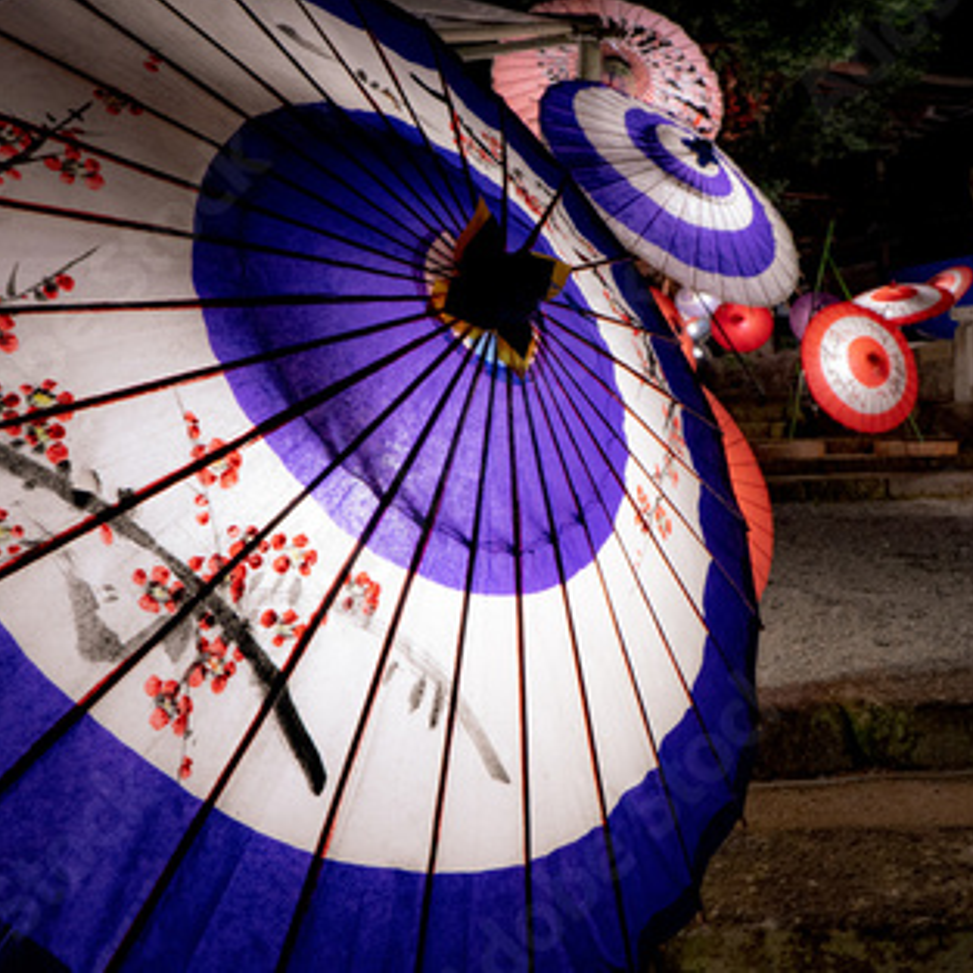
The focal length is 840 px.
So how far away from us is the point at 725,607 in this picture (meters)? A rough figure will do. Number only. 1.9
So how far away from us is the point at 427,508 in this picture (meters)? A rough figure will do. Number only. 1.5
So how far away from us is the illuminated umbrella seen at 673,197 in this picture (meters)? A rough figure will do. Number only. 3.4
